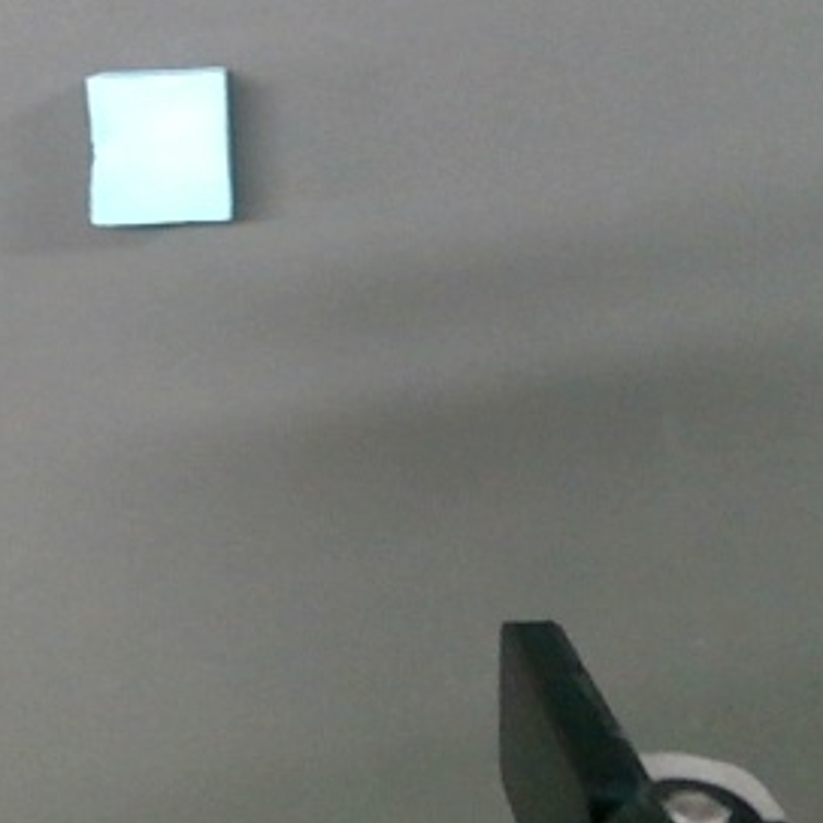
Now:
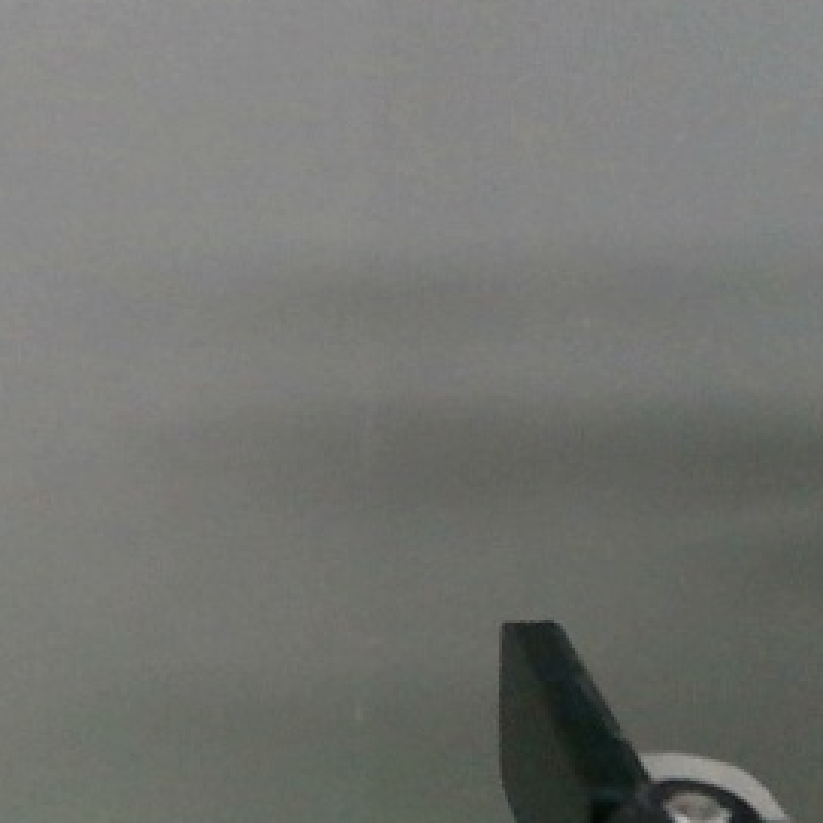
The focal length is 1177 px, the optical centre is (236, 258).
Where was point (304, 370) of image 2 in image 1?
[594, 374]
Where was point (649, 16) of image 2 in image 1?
out of view
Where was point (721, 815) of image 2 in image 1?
on the gripper
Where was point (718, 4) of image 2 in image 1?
out of view
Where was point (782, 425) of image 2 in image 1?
out of view
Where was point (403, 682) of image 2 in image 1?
[737, 683]
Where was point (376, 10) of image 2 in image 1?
out of view
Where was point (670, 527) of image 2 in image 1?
out of view
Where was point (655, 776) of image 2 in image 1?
on the gripper
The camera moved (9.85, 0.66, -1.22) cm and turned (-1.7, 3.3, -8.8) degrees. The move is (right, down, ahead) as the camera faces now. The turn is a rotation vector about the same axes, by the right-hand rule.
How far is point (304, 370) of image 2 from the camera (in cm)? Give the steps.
In image 1: (594, 374)
Lens distortion: small
Without the rotation = (594, 374) rotated by (1.7, -3.3, 8.8) degrees = (502, 385)
Shift in x = 502 - 304 = 198 px
Pixels from centre = 502 - 236 = 266 px
Depth = (focal length * move right - pixels from centre * move ahead) / shift = (1177 * 9.85 - 266 * (-1.22)) / 198 = (11593.45 - (-324.52)) / 198 = 11917.97 / 198 = 60.2 cm
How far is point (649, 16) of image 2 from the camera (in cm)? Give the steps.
In image 1: out of view, so can't triangulate
Depth by eye: about 56.0 cm
